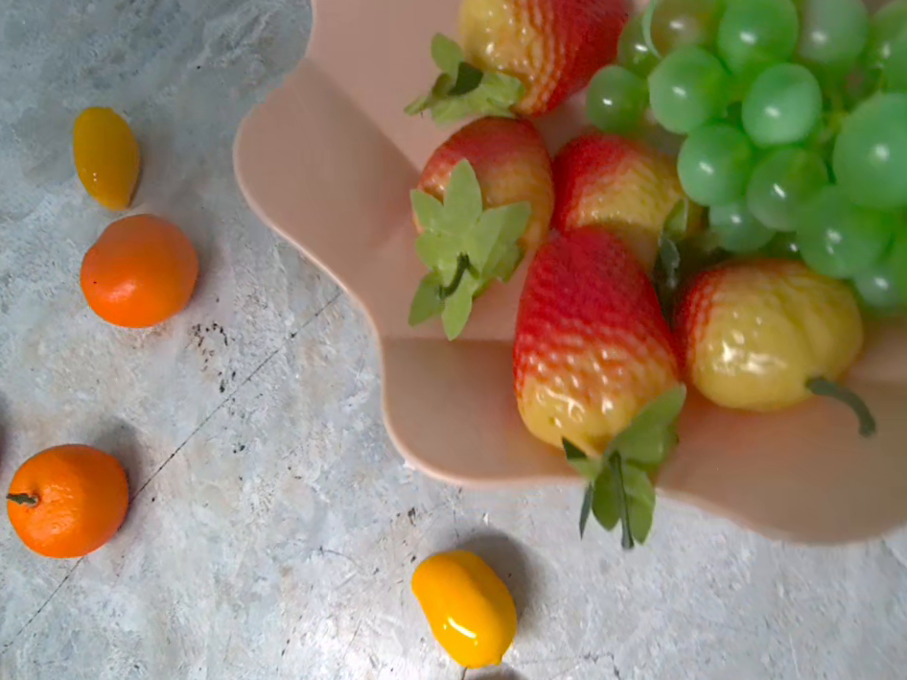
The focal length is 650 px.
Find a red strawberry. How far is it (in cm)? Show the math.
Pixel: (598, 387)
Opposite edges: (561, 233), (635, 541)
Size in the image = √((635 − 561)² + (541 − 233)²) = 317 px
Physical size ≈ 7.6 cm
Distance = focal length × physical size ÷ size in the image = 650 × 7.6 ÷ 317 = 15.6 cm
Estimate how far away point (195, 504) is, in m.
0.262
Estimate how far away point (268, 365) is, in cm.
25.8
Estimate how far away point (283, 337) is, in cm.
25.7
